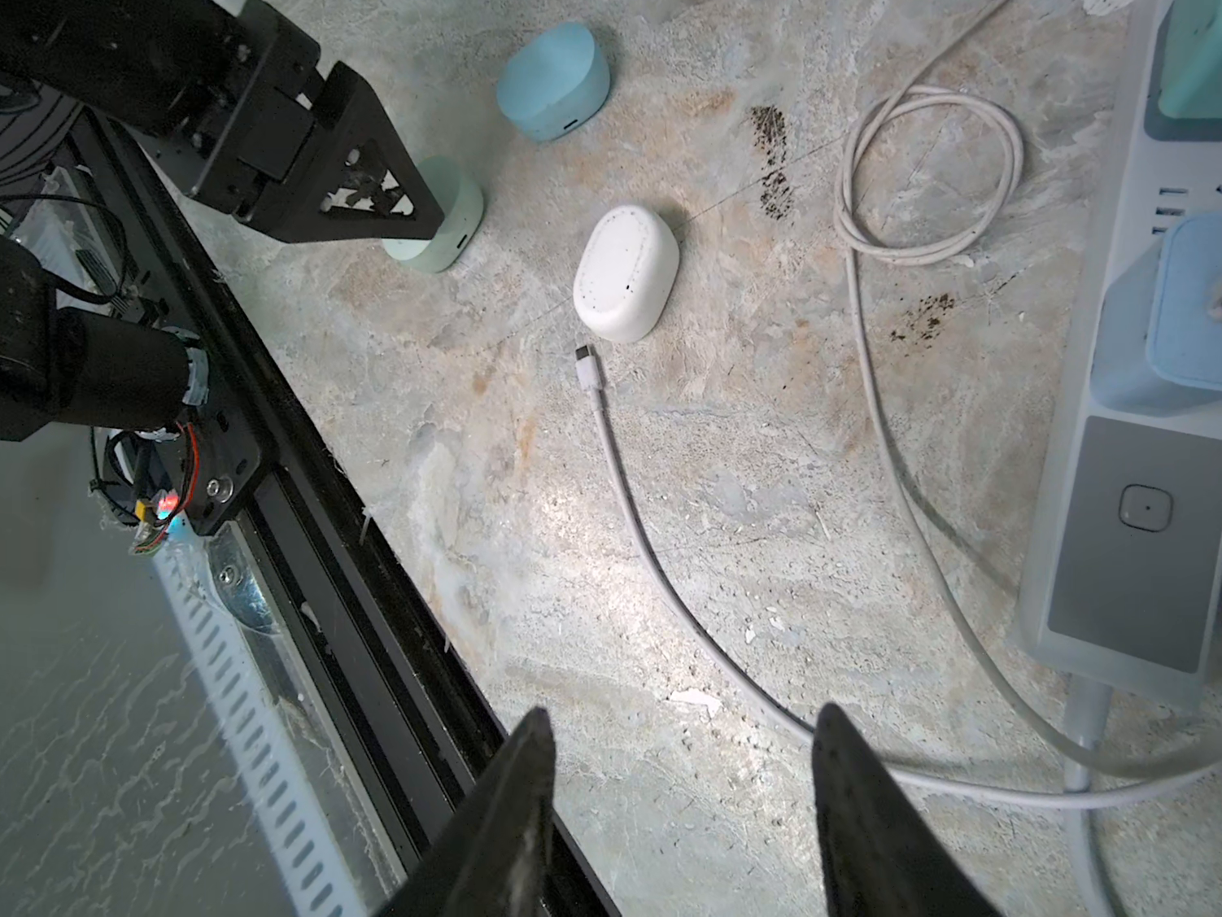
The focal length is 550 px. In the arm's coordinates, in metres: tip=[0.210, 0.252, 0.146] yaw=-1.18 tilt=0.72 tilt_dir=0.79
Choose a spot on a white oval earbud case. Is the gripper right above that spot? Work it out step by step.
White oval earbud case: pixel (625, 272)
Where the gripper would land: (781, 621)
Offset right in the picture ≈ -0.061 m
Offset up in the picture ≈ 0.140 m
Picture right, in the arm's axes = (cos(yaw), sin(yaw)) = (cos(-1.18), sin(-1.18)) = (0.381, -0.925)
Picture up, in the arm's axes = (-sin(yaw), cos(yaw)) = (0.925, 0.381)
Move = offset right × picture right + offset up × picture up = -0.061 × (0.381, -0.925) + 0.140 × (0.925, 0.381) = (0.106, 0.110) m
Goal = tip + move = (0.210, 0.252) + (0.106, 0.110) = (0.316, 0.362) m
Length of the move = √(0.106² + 0.110²) = 0.153 m
Lined up (within 0.02 m)? 0.153 ≥ 0.02, so no
